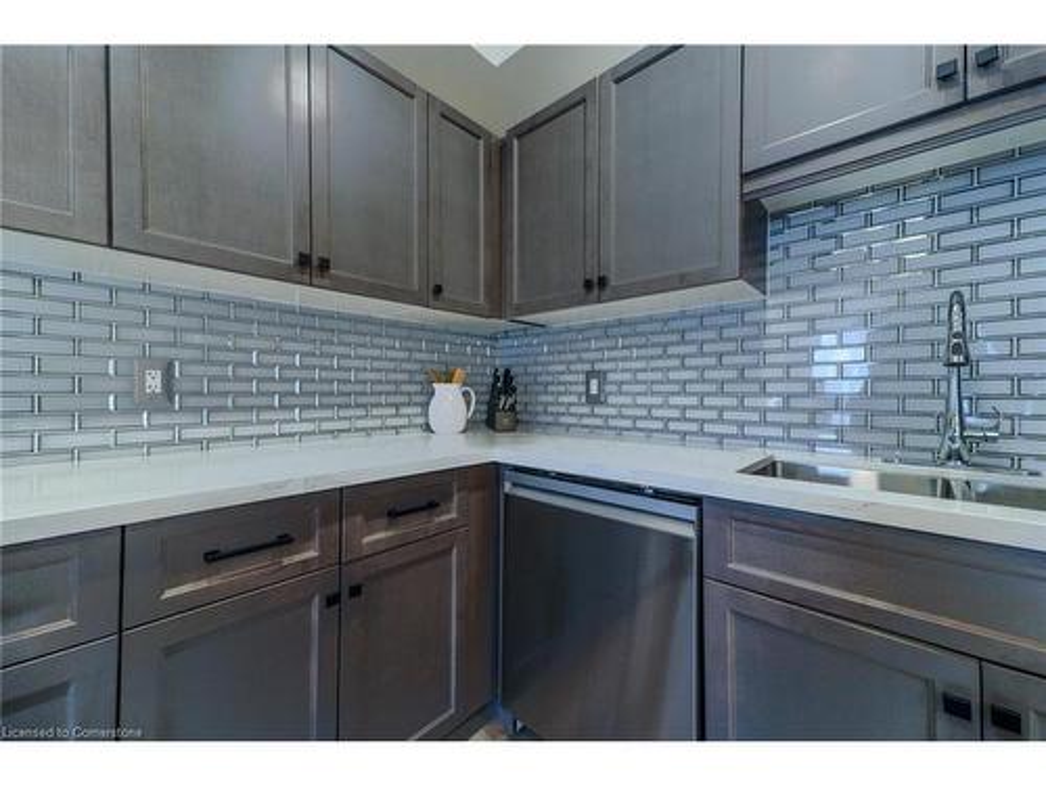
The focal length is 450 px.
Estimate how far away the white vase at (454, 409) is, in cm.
188.9
